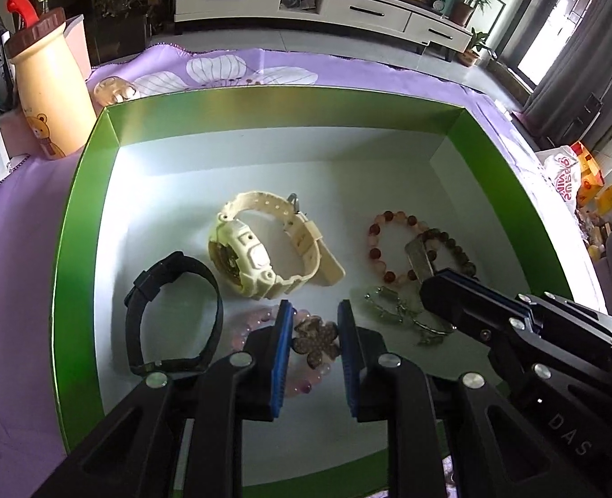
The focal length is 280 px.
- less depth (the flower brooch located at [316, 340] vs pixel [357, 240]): The flower brooch located at [316, 340].
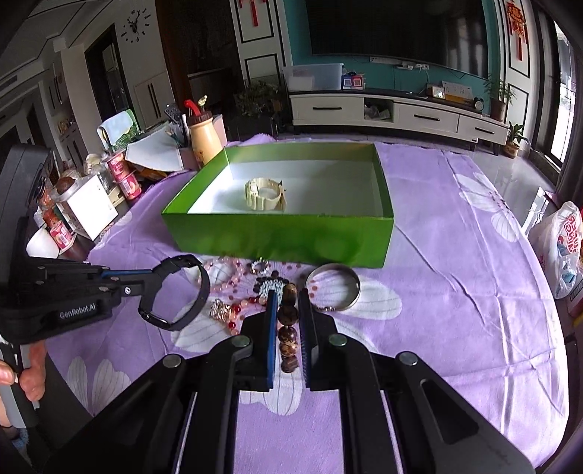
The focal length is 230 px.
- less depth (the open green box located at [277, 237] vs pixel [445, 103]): The open green box located at [277, 237].
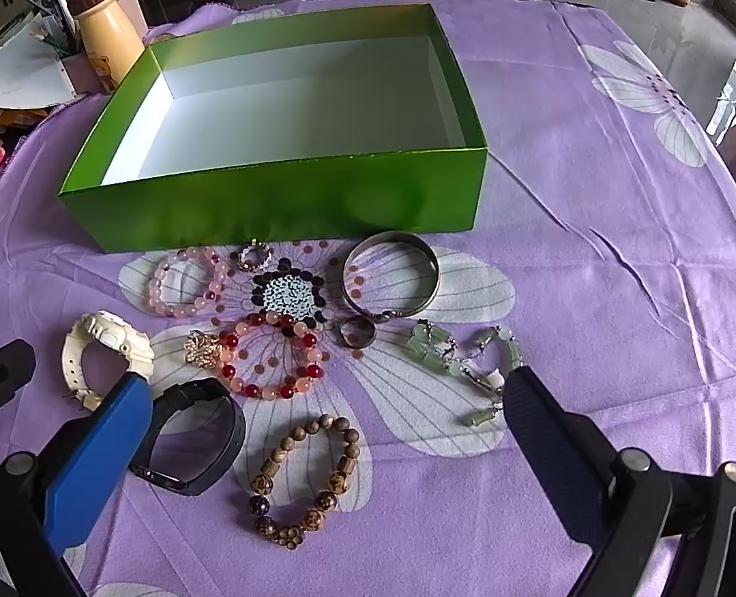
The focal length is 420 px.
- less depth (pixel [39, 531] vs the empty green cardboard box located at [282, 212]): Pixel [39, 531].
